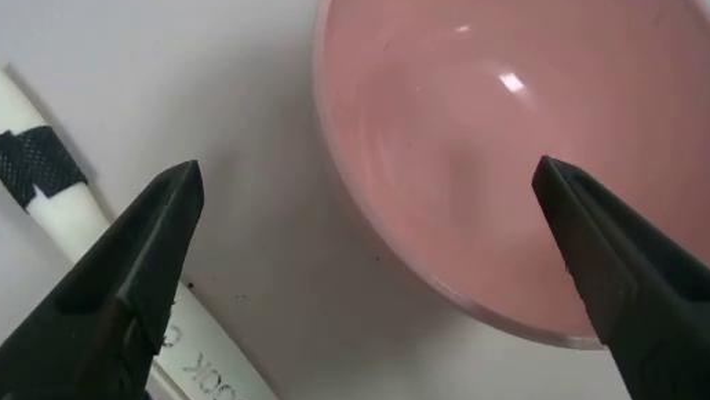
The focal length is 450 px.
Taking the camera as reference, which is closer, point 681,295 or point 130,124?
point 681,295

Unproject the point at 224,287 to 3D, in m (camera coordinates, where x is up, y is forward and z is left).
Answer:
(-0.032, 0.162, 0.048)

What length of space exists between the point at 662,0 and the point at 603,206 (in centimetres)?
10.4

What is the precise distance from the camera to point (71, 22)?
17.8cm

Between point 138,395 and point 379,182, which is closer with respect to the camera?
point 138,395

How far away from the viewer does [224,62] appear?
0.190 metres

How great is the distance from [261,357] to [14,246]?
0.094 meters

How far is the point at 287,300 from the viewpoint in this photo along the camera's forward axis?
0.166 meters

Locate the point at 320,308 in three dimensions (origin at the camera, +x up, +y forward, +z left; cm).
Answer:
(-4.0, 16.8, 1.4)

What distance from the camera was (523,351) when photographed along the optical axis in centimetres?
18.4

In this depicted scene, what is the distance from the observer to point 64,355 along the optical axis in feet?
0.218

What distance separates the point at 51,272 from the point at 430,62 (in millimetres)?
162

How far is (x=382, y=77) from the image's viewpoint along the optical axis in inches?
6.89

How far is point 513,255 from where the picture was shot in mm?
173

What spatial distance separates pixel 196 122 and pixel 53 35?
0.223 ft

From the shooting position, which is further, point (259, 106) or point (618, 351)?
point (259, 106)

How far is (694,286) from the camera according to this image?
8.4 centimetres
